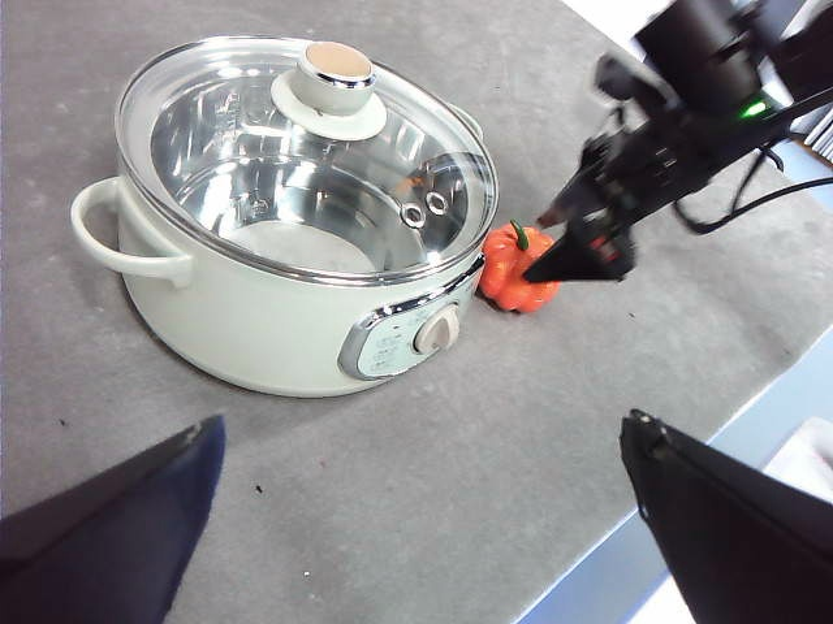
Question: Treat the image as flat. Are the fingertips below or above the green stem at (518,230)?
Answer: below

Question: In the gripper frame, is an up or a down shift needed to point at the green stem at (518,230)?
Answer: down

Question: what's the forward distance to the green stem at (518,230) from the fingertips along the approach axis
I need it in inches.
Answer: 15.0

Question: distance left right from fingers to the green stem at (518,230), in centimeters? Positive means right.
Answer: +7.9

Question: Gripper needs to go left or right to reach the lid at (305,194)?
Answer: left

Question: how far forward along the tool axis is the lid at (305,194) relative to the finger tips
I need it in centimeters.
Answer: 38.3

